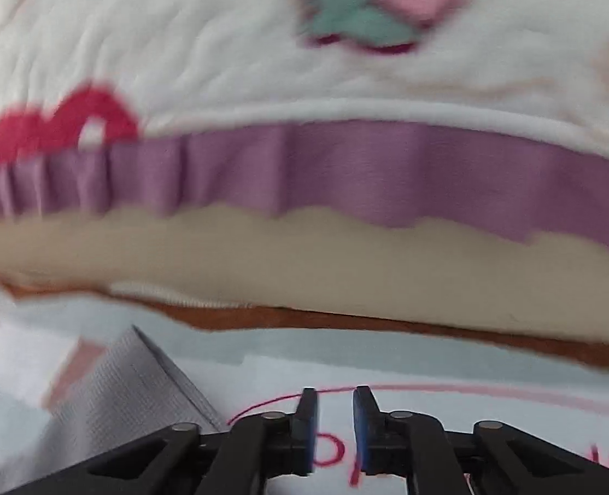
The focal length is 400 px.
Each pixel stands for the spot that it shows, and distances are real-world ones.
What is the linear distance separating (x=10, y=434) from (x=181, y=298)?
17.2 centimetres

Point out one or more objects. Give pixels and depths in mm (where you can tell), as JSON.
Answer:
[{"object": "strawberry-print quilt", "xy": [285, 36], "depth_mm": 155}, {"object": "grey garment", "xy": [138, 392], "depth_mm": 185}, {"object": "rug", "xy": [504, 414]}]

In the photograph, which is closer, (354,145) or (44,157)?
(354,145)

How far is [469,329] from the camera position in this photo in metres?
0.23

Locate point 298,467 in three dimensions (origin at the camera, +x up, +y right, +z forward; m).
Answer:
(-0.051, -0.002, 0.084)

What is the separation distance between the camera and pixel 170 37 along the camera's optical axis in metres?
0.17

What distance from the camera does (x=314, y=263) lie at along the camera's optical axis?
0.23 metres

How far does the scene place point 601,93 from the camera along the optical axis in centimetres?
12.4

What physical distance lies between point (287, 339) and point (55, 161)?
0.20m

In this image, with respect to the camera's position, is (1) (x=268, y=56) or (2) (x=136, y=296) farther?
(2) (x=136, y=296)

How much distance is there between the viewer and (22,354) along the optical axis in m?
0.27

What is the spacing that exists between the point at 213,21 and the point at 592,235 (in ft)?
0.66

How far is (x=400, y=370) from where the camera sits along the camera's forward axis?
0.21 meters

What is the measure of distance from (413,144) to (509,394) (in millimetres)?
140

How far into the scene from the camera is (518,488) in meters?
0.05

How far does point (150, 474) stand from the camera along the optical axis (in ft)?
0.20

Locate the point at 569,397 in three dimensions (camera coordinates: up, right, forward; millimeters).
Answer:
(-79, 147, 177)

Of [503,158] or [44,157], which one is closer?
[503,158]
